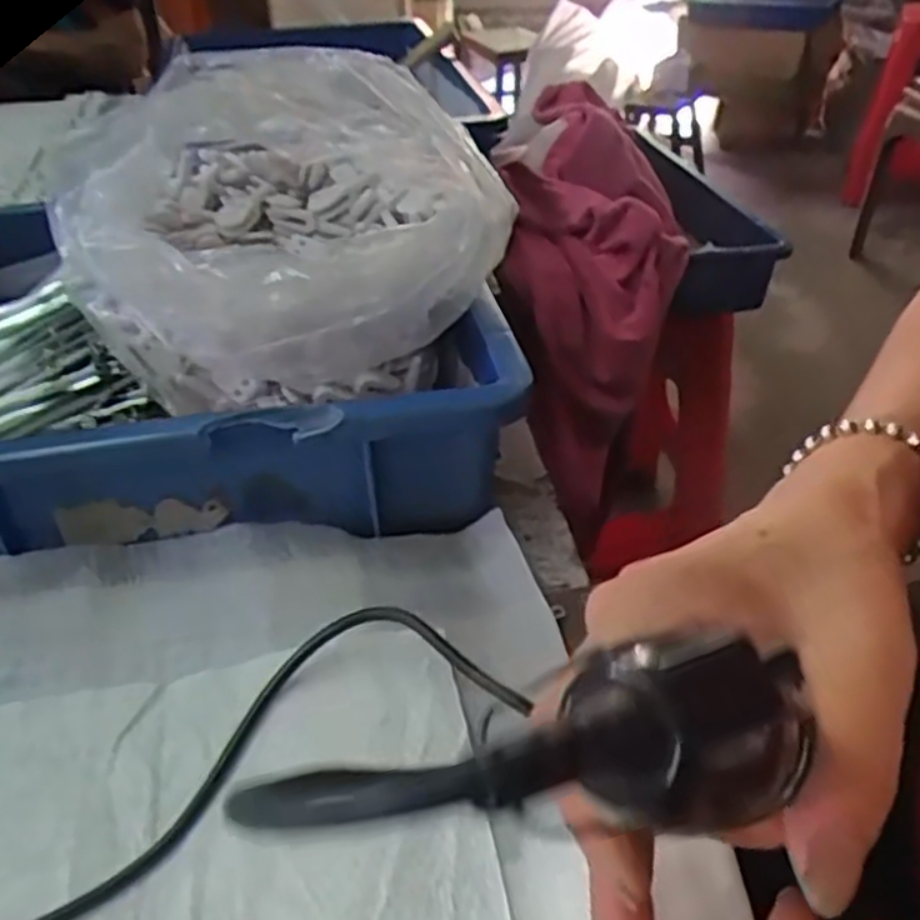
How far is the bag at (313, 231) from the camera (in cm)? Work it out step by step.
Opposite edges: (49, 219), (515, 219)
True size ≈ 21.8 cm
Size in the image = 515 − 49 = 466 px
Focal length ≈ 850 px
Distance = focal length × true size / size in the image = 850 × 21.8 / 466 = 39.8 cm
